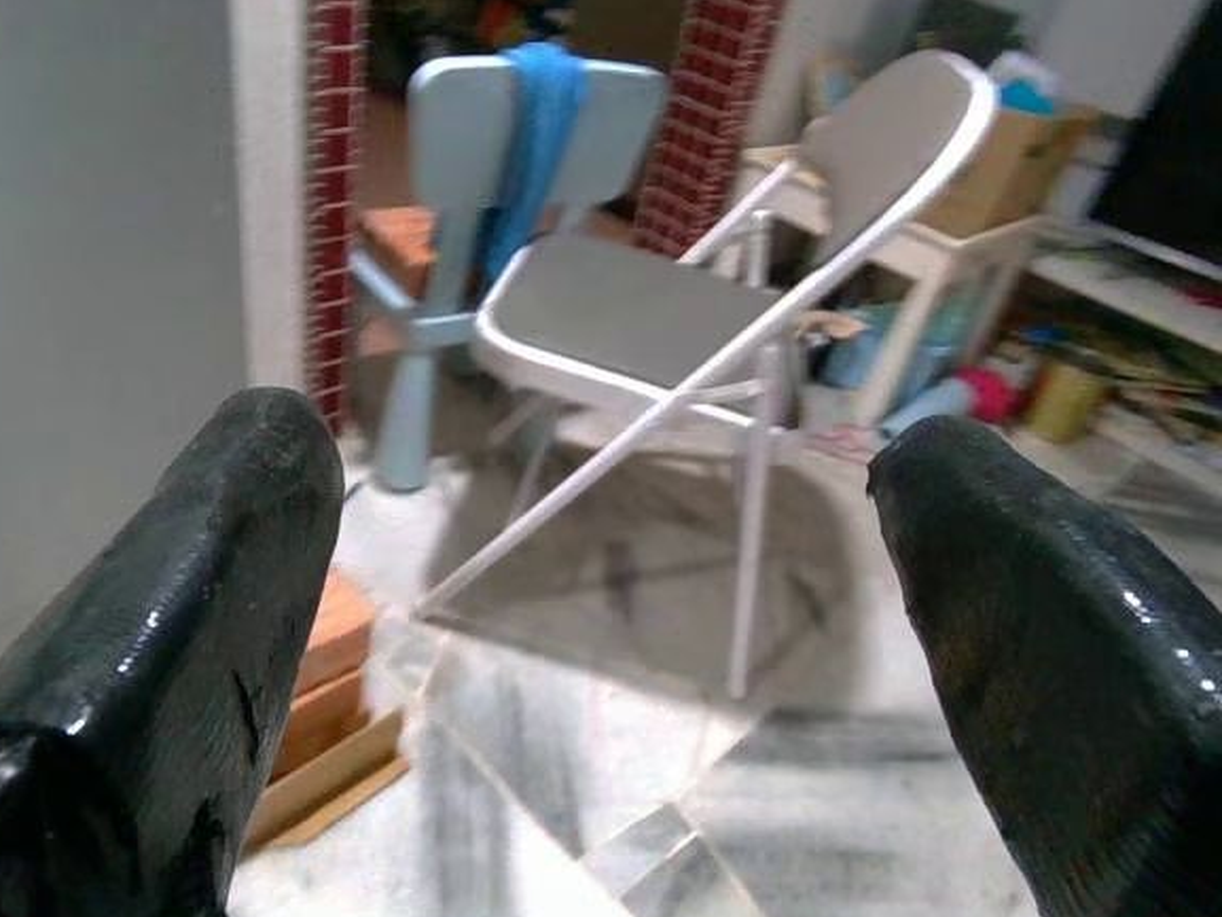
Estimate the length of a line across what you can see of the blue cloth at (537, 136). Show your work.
Actual size ≈ 24.6 cm
Edges: (524, 244), (549, 42)
Size in the image = √((549 − 524)² + (244 − 42)²) = 204 px
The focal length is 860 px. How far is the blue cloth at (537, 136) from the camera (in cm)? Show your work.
Depth = focal length × actual size / size in the image = 860 × 24.6 / 204 = 103.7 cm
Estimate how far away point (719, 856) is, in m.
0.918
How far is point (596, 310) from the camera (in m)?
1.004
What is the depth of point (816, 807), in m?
0.985
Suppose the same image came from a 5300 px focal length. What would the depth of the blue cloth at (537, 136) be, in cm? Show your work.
Depth = focal length × actual size / size in the image = 5300 × 24.6 / 204 = 639.1 cm
